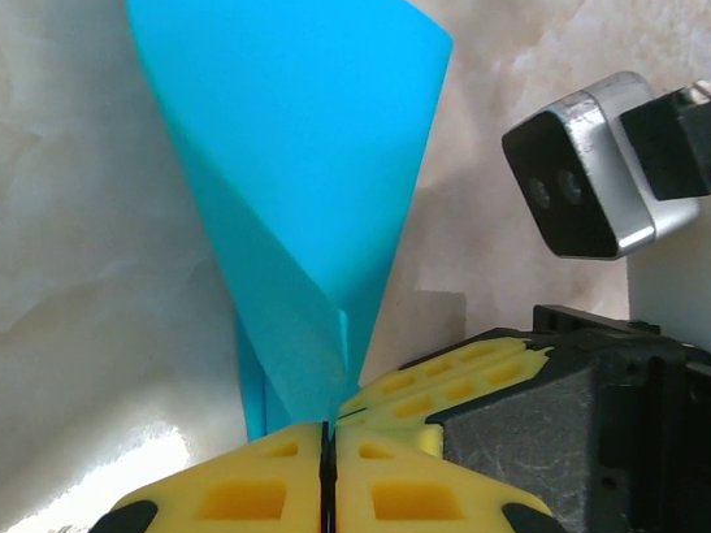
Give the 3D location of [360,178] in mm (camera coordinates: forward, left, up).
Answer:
(144, -1, 25)

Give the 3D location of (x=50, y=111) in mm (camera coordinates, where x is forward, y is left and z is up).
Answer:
(93, 58, 30)

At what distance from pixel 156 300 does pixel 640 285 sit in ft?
0.435

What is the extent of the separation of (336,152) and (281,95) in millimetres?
21

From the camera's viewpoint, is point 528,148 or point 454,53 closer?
point 528,148

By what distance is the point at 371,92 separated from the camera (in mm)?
145

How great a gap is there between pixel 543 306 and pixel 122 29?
0.146 metres

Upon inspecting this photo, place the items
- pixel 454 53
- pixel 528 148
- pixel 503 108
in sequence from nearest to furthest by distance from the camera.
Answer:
pixel 528 148 < pixel 454 53 < pixel 503 108

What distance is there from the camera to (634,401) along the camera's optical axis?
0.119 m

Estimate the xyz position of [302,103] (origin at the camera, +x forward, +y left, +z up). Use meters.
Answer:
(0.130, 0.014, 0.042)

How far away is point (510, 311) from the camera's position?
0.661 feet

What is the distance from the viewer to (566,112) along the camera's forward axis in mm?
121

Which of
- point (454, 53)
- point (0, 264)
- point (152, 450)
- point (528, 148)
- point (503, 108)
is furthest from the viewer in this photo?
point (503, 108)

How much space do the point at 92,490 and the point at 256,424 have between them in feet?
0.129

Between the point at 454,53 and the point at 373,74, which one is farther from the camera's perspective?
the point at 454,53

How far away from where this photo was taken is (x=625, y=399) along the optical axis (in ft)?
0.390

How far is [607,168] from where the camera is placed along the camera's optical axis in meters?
0.121

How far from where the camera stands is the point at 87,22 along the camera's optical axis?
0.097 m

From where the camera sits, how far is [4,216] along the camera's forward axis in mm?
89

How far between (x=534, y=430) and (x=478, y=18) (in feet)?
0.455

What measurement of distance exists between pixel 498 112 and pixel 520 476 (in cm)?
12.9

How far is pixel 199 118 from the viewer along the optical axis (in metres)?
0.113
